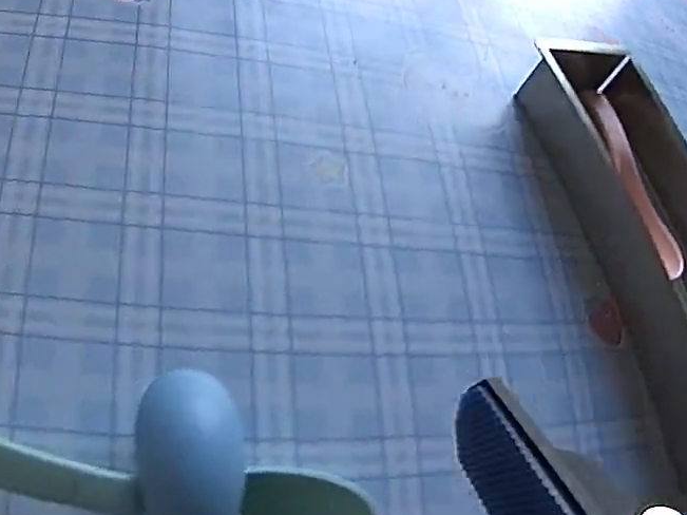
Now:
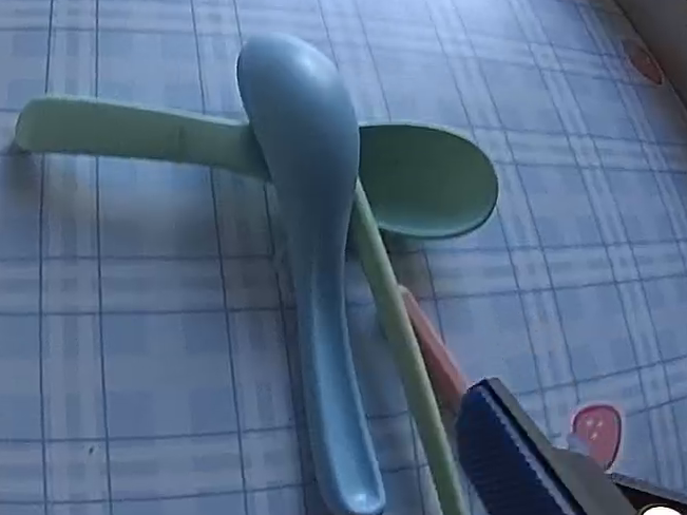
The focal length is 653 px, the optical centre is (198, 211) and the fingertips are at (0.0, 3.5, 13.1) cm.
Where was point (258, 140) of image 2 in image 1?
[142, 494]
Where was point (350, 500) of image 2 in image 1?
out of view
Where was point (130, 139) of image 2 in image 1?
[31, 481]
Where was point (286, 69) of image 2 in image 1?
[178, 426]
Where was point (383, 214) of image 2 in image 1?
out of view
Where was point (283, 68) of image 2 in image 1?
[175, 425]
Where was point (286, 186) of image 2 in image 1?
out of view
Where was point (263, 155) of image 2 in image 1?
[145, 507]
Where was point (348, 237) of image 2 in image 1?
out of view
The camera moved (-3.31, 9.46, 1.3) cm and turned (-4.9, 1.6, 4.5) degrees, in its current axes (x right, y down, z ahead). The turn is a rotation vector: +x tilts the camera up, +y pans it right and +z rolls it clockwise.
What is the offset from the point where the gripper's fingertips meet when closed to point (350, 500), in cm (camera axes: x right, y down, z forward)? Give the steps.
Match in image 1: out of view, so can't triangulate
Depth by eye: about 15.2 cm
Right of the camera: about 3.9 cm
Down from the camera: about 7.4 cm
Offset = (right, down, depth) - fingertips = (3.9, 7.4, 15.2) - (0.0, 3.5, 13.1) = (3.9, 3.9, 2.1) cm
Between the fingers? no
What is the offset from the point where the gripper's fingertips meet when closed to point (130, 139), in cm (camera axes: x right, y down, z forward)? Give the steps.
Match in image 1: (31, 481)
Lens distortion: too large to triangulate
Depth by eye: about 18.4 cm
Right of the camera = (x - centre x) * depth / focal length = (130 - 198) * 18.4 / 653 = -1.9 cm
Down from the camera = (y - centre y) * depth / focal length = (139 - 211) * 18.4 / 653 = -2.0 cm
Offset = (right, down, depth) - fingertips = (-1.9, -2.0, 18.4) - (0.0, 3.5, 13.1) = (-1.9, -5.5, 5.3) cm
Between the fingers? no
